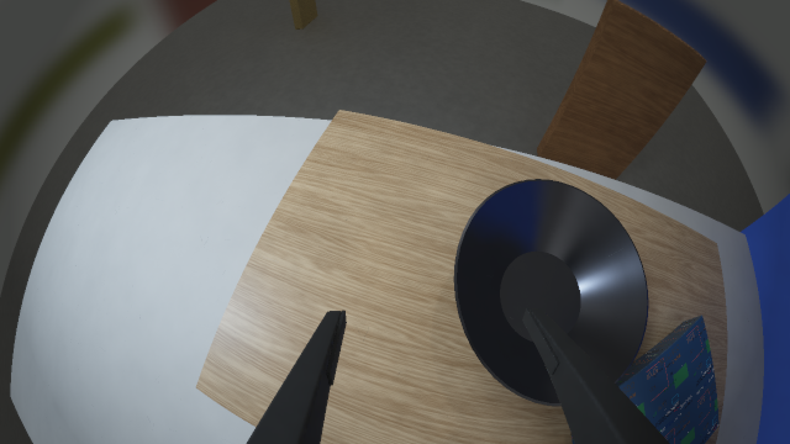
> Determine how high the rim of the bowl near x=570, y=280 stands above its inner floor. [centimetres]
4.1 cm.
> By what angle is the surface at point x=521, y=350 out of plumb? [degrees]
48°.
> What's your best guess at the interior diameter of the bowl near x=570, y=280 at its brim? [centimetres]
16.6 cm.
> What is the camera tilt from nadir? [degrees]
28°.
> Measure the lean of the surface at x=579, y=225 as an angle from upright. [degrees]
47°.
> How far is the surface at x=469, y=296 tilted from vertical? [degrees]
46°.
